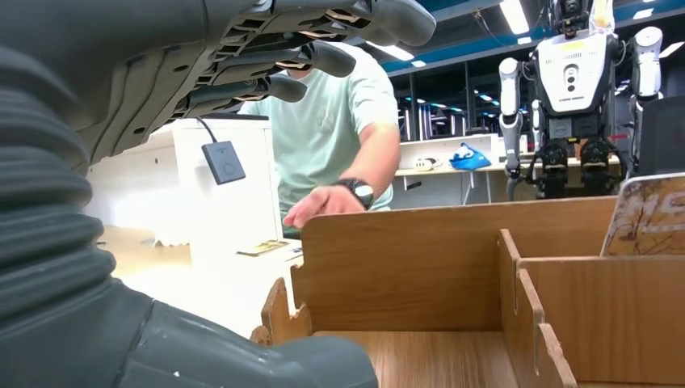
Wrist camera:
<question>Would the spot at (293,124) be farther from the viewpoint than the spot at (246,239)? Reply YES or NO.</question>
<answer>YES.</answer>
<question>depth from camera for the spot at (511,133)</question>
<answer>196 cm.</answer>
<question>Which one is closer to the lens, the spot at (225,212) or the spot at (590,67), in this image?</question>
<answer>The spot at (225,212).</answer>
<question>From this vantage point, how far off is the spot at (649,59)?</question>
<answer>168 cm.</answer>
